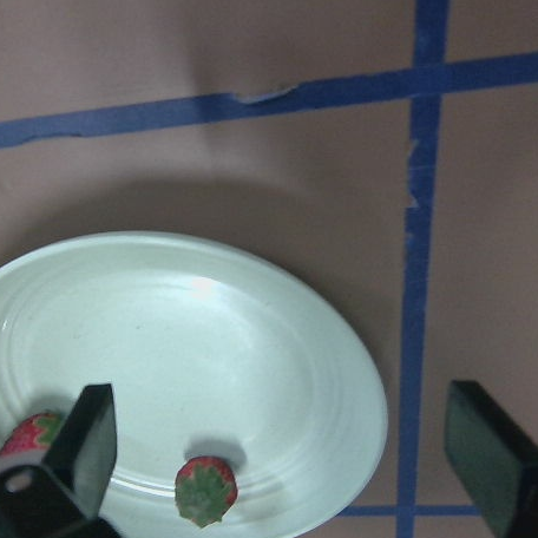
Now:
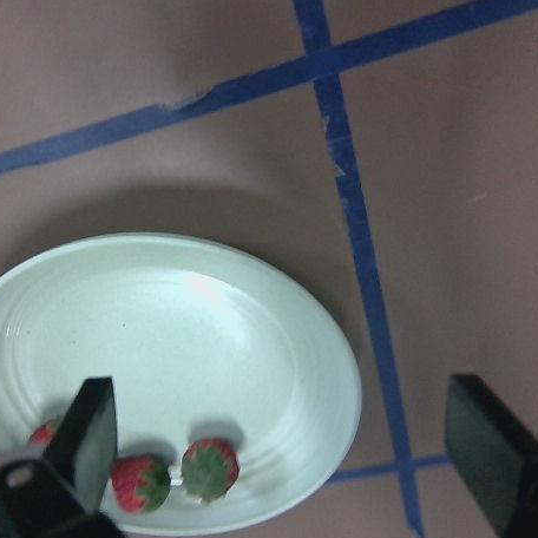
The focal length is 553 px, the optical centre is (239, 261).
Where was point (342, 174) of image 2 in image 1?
[415, 205]
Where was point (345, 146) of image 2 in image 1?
[427, 176]
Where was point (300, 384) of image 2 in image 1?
[318, 418]
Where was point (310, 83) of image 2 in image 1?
[408, 99]
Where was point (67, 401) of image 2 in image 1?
[61, 398]
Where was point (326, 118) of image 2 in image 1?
[414, 142]
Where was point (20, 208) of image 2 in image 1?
[49, 182]
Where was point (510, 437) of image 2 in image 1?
on the gripper
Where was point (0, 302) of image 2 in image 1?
[10, 285]
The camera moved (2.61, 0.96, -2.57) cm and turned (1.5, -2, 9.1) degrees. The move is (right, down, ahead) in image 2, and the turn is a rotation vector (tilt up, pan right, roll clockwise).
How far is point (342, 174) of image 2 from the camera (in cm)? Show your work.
In image 1: (415, 205)
Lens distortion: small
Without the rotation = (415, 205) rotated by (-1.5, 2, -9.1) degrees = (426, 190)
Shift in x = 426 - 342 = 84 px
Pixels from centre = 426 - 239 = 187 px
Depth = (focal length * move right - pixels from centre * move ahead) / shift = (553 * 2.61 - 187 * (-2.57)) / 84 = (1443.33 - (-480.59)) / 84 = 1923.92 / 84 = 22.9 cm
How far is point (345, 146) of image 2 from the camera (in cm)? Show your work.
In image 1: (427, 176)
Lens distortion: small
Without the rotation = (427, 176) rotated by (-1.5, 2, -9.1) degrees = (433, 159)
Shift in x = 433 - 345 = 88 px
Pixels from centre = 433 - 239 = 194 px
Depth = (focal length * move right - pixels from centre * move ahead) / shift = (553 * 2.61 - 194 * (-2.57)) / 88 = (1443.33 - (-498.58)) / 88 = 1941.91 / 88 = 22.1 cm
